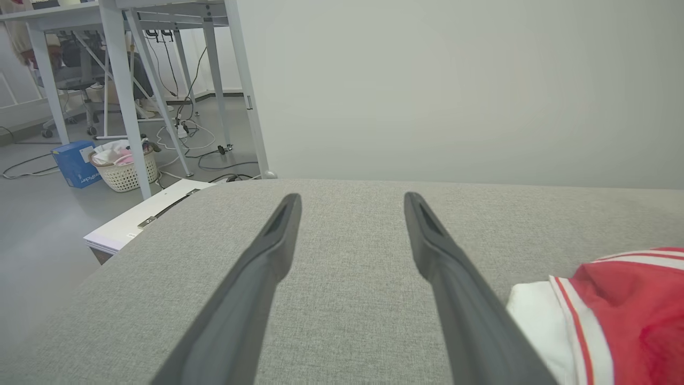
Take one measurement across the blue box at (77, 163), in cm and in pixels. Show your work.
Physical size ≈ 22.2 cm
Endpoints: (71, 142), (85, 186)
Size in pixels = √((85 - 71)² + (186 - 142)²) = 46 px
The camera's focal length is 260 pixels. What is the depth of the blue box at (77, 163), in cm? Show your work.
Depth = focal length · physical size / size in pixels = 260 · 22.2 / 46 = 125.5 cm
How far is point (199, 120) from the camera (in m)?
2.27
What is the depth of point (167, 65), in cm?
243.4
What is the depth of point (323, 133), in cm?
66.5
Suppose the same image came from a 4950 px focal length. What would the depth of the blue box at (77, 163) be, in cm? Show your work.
Depth = focal length · physical size / size in pixels = 4950 · 22.2 / 46 = 2388.9 cm
